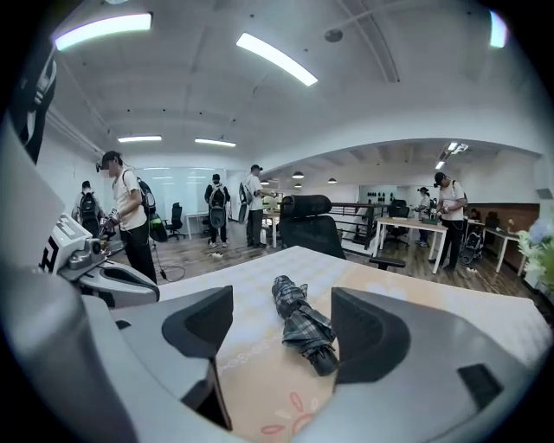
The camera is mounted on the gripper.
1. farther from camera: the surface at (284, 234) than the surface at (179, 129)? Yes or no?
No
2. how far apart the surface at (388, 137) and the surface at (284, 234)
Measure in centimeters.
258.4
3. Assess if the surface at (222, 280) is at a larger distance from the camera than the surface at (396, 263). Yes or no?
No
4. Is it more than 150 centimetres from the camera to the surface at (340, 125)? Yes or no?
Yes
